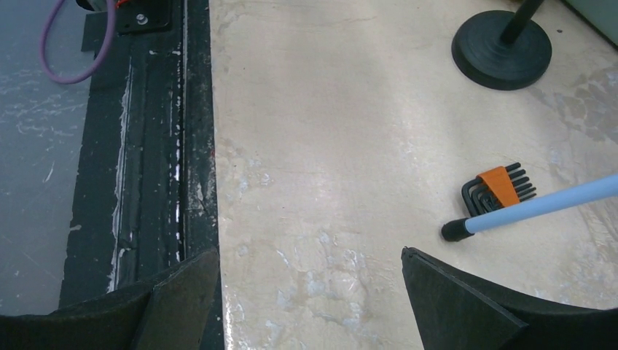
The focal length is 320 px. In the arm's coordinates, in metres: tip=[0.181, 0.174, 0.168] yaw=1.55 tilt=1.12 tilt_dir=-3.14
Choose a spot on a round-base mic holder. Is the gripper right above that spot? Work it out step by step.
Round-base mic holder: pixel (501, 49)
Spot straight below the gripper: (319, 282)
Offset right in the image ≈ 0.212 m
Offset up in the image ≈ 0.249 m
Image right, in the arm's axes = (cos(yaw), sin(yaw)) = (cos(1.55), sin(1.55)) = (0.021, 1.000)
Image up, in the arm's axes = (-sin(yaw), cos(yaw)) = (-1.000, 0.021)
Move = offset right × image right + offset up × image up = 0.212 × (0.021, 1.000) + 0.249 × (-1.000, 0.021) = (-0.245, 0.217) m
Target = tip + move = (0.181, 0.174) + (-0.245, 0.217) = (-0.064, 0.391) m
Length of the move = √((-0.245)² + 0.217²) = 0.327 m
Lined up (within 0.02 m)? 0.327 ≥ 0.02, so no
